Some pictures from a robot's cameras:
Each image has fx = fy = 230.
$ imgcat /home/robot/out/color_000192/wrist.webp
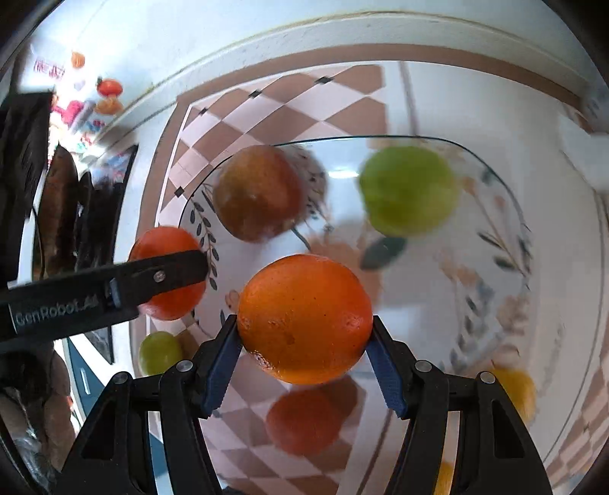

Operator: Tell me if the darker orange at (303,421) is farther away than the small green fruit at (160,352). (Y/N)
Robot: N
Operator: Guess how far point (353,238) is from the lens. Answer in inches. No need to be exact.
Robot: 6
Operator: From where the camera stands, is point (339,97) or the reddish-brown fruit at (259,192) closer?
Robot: reddish-brown fruit at (259,192)
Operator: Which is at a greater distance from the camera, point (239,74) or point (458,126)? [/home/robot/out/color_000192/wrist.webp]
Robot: point (239,74)
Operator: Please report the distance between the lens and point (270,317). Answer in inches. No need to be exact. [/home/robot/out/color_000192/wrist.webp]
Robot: 4
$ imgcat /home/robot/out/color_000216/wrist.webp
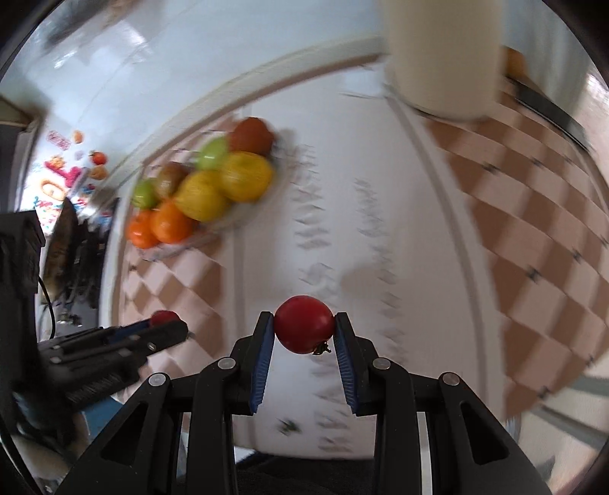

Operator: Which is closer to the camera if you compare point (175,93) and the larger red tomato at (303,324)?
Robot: larger red tomato at (303,324)
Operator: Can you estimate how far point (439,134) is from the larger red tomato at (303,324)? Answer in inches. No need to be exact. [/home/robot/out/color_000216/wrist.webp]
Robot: 10
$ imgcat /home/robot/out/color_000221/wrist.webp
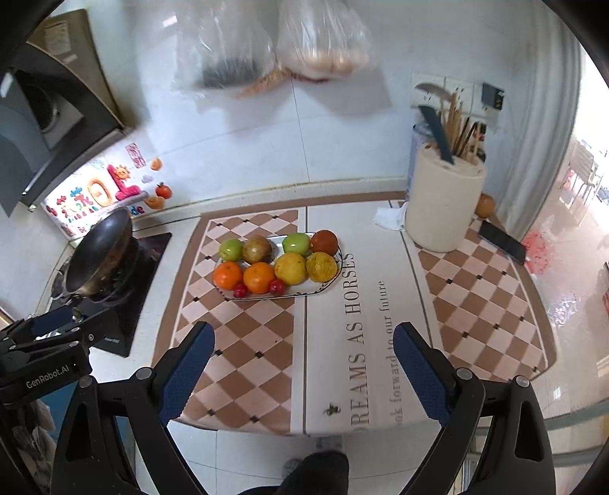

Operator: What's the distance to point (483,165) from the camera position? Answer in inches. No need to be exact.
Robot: 13
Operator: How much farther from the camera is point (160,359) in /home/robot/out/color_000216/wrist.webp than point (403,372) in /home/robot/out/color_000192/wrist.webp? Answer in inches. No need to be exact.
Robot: 8
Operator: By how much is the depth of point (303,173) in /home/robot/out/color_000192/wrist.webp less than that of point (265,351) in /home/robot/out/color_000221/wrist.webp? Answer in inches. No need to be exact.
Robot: 9
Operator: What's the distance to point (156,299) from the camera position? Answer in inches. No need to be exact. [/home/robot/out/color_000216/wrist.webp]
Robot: 12
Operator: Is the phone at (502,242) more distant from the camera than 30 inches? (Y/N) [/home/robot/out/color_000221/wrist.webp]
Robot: N
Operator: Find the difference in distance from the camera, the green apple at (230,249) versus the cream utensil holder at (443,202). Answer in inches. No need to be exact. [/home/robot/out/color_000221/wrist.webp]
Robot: 4
